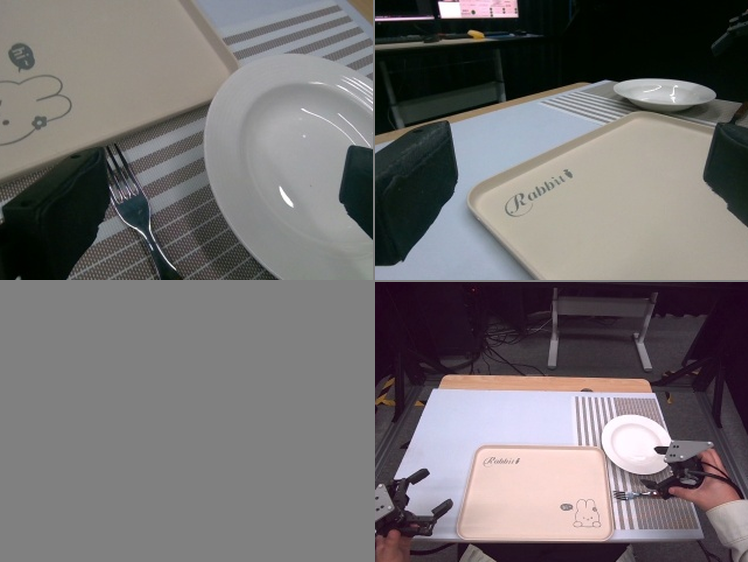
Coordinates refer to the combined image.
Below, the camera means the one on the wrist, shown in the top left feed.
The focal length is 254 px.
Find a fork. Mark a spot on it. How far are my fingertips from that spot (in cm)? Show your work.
Where the fingertips would meet: pixel (222, 154), depth ≈ 11.2 cm
Fork: pixel (133, 204), depth ≈ 18.9 cm
Ahead = object depth − fingertip depth = 18.9 − 11.2 = 7.7 cm
Right of the fingertips ≈ -6.0 cm
Down from the fingertips ≈ 4.2 cm
Total distance = √(ahead² + right² + down²) = √(7.7² + (-6.0)² + 4.2²) = 10.6 cm
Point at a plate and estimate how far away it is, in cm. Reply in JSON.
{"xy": [316, 158], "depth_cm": 23.3}
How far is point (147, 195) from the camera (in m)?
0.197
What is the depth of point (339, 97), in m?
0.246
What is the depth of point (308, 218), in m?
0.207
